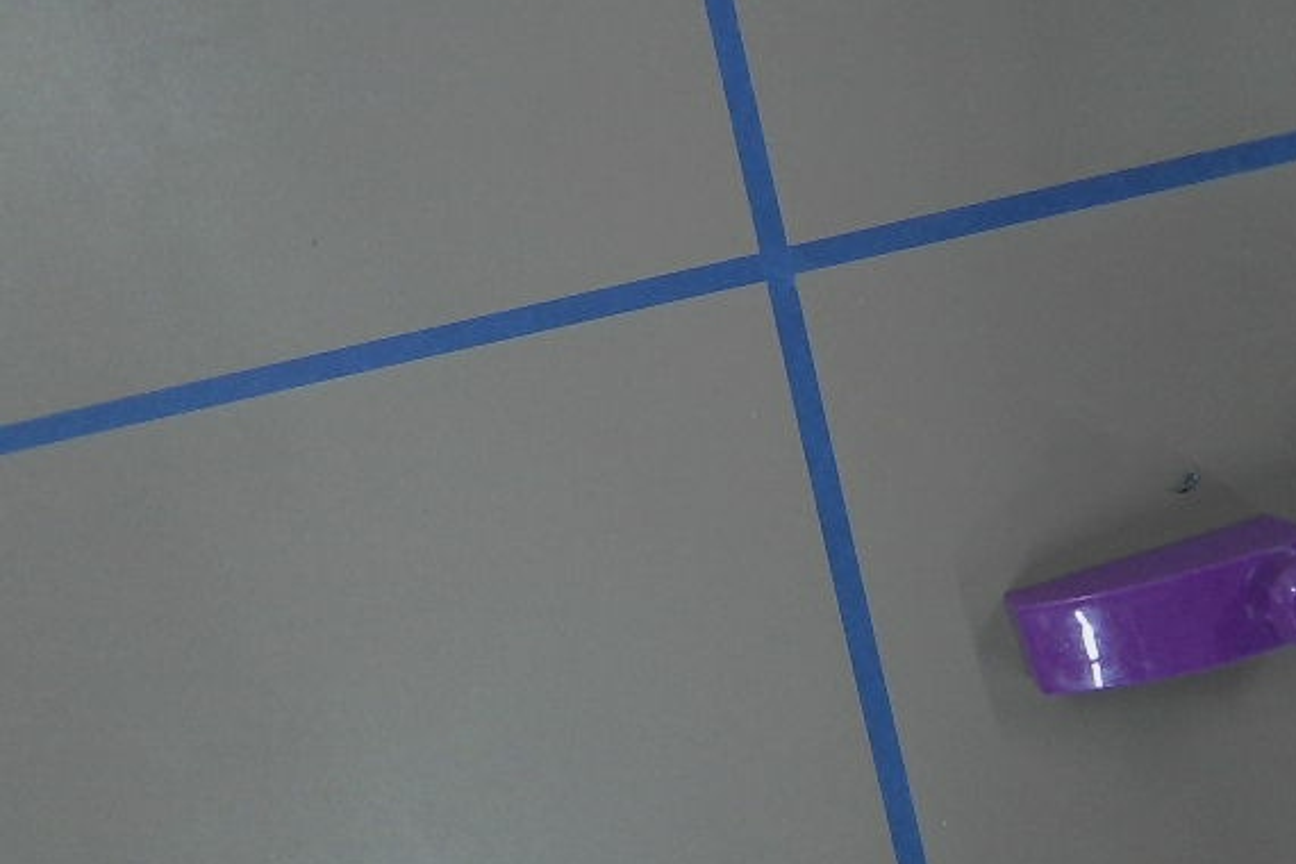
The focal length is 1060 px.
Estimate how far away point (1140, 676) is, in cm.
33.9
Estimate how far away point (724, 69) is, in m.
0.39
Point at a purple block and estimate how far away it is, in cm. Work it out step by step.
Location: (1183, 605)
Edges: (1171, 544), (1199, 673)
Span in the image = √((1199 − 1171)² + (673 − 544)²) = 132 px
True span ≈ 4.4 cm
Distance = focal length × true span / span in the image = 1060 × 4.4 / 132 = 35.3 cm
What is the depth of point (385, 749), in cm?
38.6
